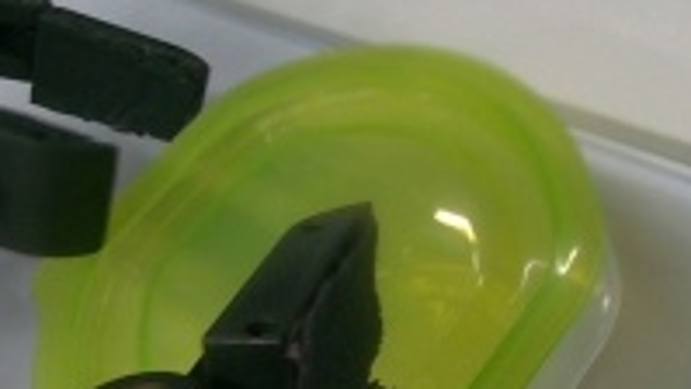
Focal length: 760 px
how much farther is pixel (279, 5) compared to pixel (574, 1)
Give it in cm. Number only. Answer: 6.6
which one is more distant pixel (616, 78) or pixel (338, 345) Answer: pixel (616, 78)
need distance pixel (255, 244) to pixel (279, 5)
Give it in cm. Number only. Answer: 15.0
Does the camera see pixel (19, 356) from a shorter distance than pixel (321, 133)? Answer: No.
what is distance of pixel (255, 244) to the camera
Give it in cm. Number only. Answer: 15.6
